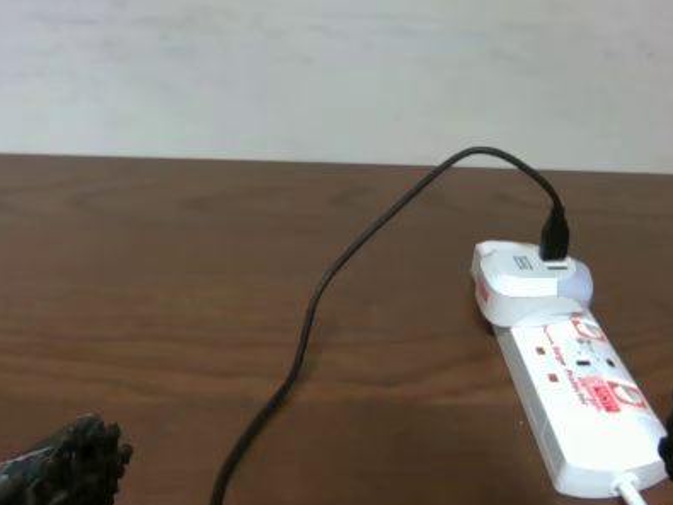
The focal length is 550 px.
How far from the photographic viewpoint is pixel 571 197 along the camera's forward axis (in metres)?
0.558

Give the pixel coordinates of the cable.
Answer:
(312, 307)

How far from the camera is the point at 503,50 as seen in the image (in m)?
0.555

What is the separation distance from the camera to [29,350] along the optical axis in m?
0.355

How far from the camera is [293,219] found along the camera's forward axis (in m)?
0.507

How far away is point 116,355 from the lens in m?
0.352

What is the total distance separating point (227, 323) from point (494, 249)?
18.8 cm

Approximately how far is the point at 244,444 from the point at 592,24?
0.514m

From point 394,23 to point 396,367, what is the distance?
14.24 inches

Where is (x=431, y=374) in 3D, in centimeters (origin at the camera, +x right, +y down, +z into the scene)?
(6.0, 7.5, 34.0)

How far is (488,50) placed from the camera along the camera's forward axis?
21.88 inches

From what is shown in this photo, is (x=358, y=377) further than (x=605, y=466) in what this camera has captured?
Yes

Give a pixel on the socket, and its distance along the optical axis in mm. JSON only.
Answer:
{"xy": [578, 391], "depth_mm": 291}

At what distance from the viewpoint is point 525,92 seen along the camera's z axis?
0.578m

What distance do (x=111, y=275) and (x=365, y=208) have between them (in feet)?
0.748

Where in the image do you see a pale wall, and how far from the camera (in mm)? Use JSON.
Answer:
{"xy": [341, 46], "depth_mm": 558}

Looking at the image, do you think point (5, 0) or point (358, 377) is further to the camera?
point (5, 0)

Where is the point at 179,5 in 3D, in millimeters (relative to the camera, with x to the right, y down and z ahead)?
(-151, -238, 540)

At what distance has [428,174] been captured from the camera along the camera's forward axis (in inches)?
22.04

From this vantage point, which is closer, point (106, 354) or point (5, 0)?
point (106, 354)
